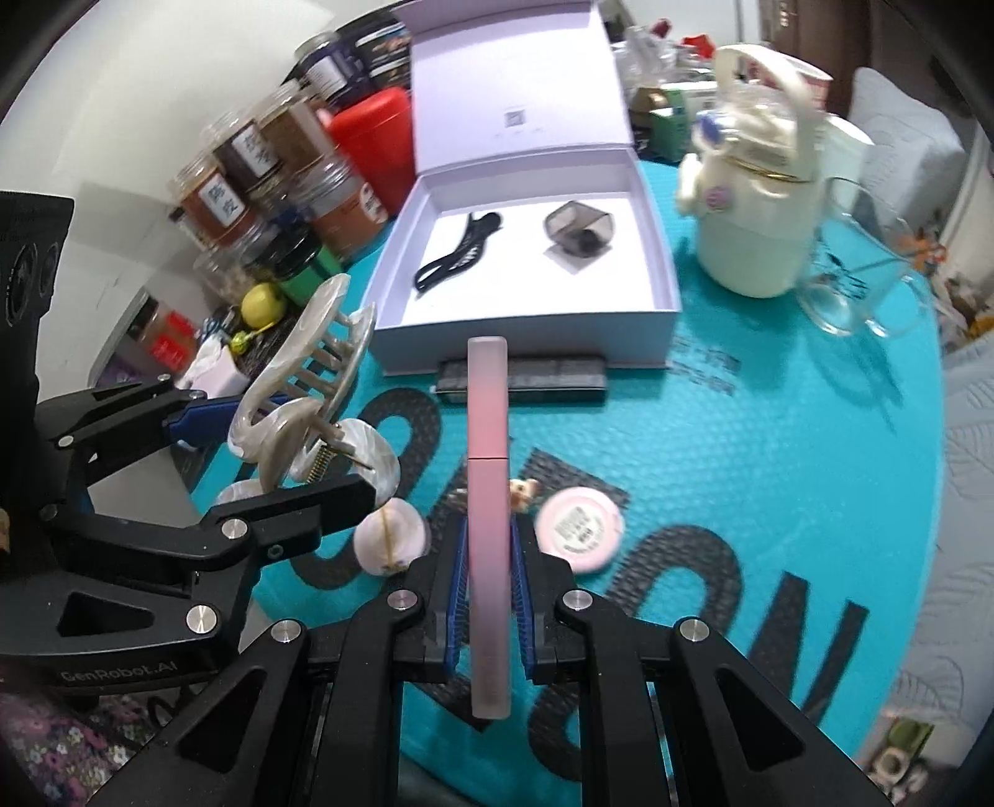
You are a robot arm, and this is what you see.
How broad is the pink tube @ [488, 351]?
about 1.2 centimeters
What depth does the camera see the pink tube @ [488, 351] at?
about 12.4 centimeters
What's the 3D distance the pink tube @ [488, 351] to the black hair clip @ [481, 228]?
about 26.2 centimeters
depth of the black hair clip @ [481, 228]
about 33.0 centimeters
